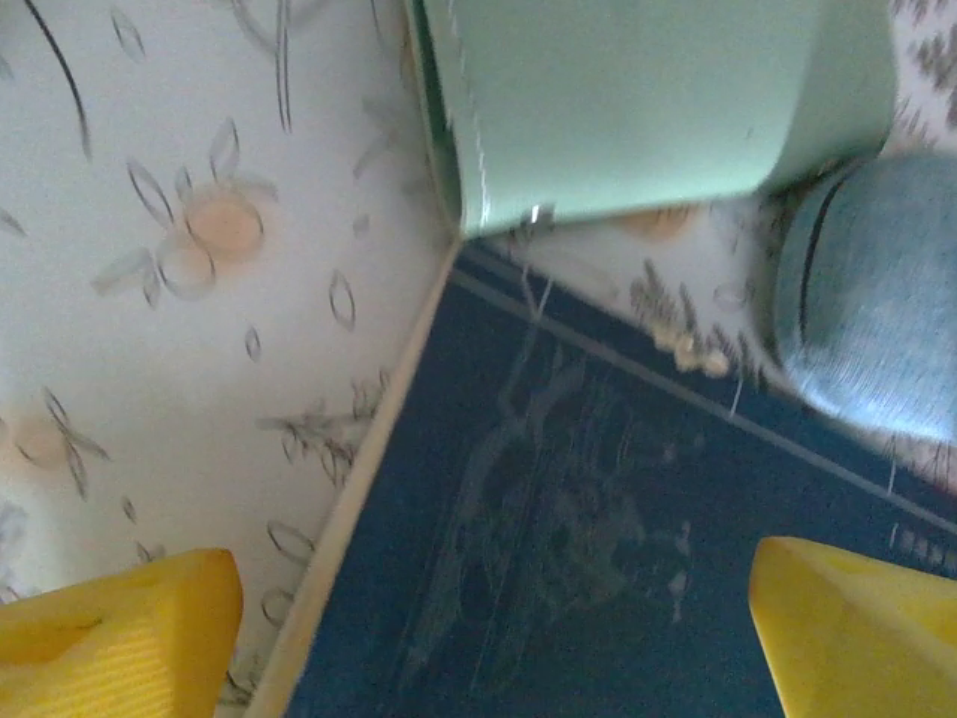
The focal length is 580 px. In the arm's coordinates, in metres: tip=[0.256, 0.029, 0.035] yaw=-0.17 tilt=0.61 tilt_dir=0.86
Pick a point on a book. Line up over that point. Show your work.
Book: at (598, 524)
Going straight down, the gripper lands at: (475, 557)
Offset right in the picture ≈ 0.025 m
Offset up in the picture ≈ 0.004 m
Picture right, in the arm's axes = (cos(yaw), sin(yaw)) = (cos(-0.17), sin(-0.17)) = (0.986, -0.169)
Picture up, in the arm's axes = (-sin(yaw), cos(yaw)) = (0.169, 0.986)
Move = offset right × picture right + offset up × picture up = 0.025 × (0.986, -0.169) + 0.004 × (0.169, 0.986) = (0.025, 0.000) m
New position = tip + move = (0.256, 0.029) + (0.025, 0.000) = (0.281, 0.029) m
Length of the move = √(0.025² + 0.000²) = 0.025 m
Lined up already (within 0.02 m)? 0.025 ≥ 0.02, so no
